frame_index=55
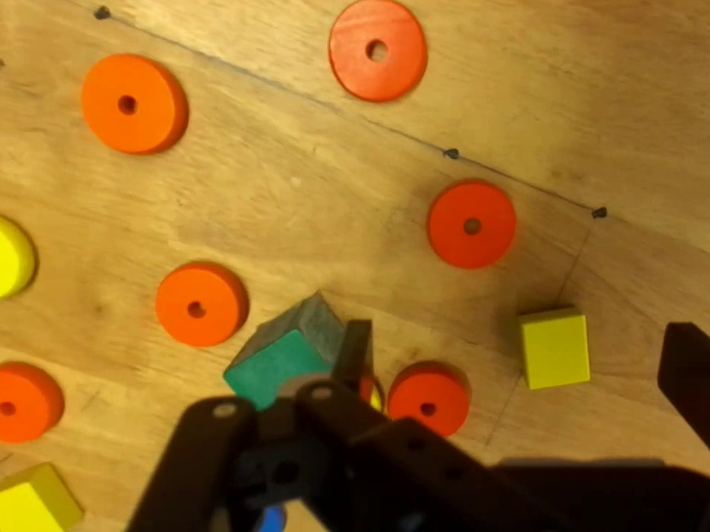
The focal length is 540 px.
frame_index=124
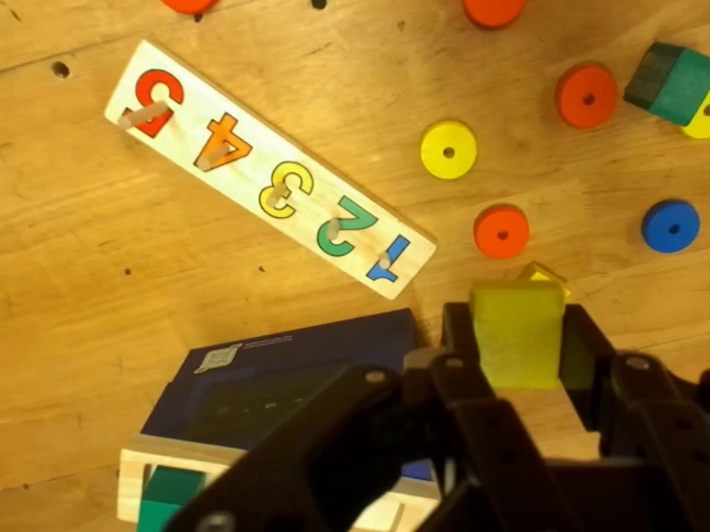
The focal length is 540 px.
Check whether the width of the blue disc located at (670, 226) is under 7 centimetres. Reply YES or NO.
YES.

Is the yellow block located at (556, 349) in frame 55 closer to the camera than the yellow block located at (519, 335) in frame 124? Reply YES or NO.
NO.

